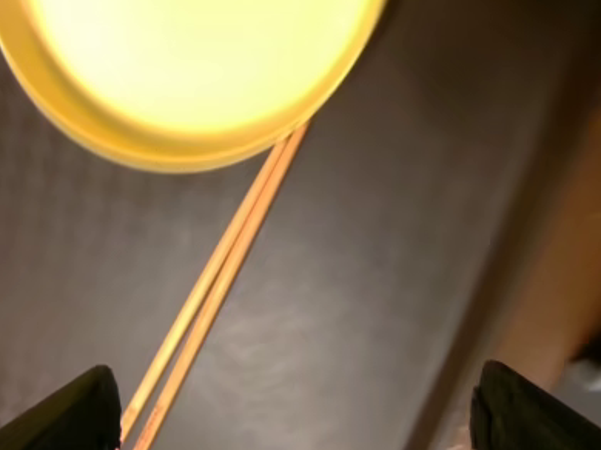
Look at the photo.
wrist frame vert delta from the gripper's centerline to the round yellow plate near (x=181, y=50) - 4.8 cm up.
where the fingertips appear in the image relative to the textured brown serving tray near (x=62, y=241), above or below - Below.
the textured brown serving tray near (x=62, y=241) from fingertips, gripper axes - 12.3 cm left, 4.9 cm down, 16.8 cm forward.
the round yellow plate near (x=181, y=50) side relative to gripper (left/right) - Left.
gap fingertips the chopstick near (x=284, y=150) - 15.7 cm.
